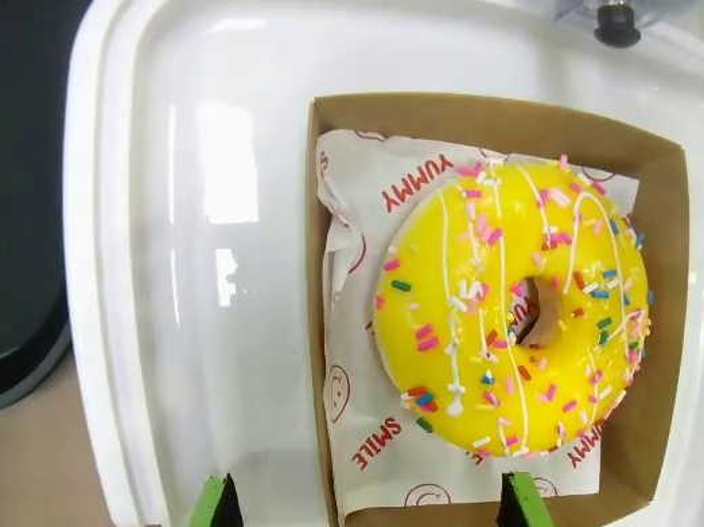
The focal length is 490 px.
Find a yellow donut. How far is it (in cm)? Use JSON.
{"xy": [502, 225], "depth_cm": 12.7}
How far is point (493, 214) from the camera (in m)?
0.13
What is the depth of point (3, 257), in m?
0.12
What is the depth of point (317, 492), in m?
0.17
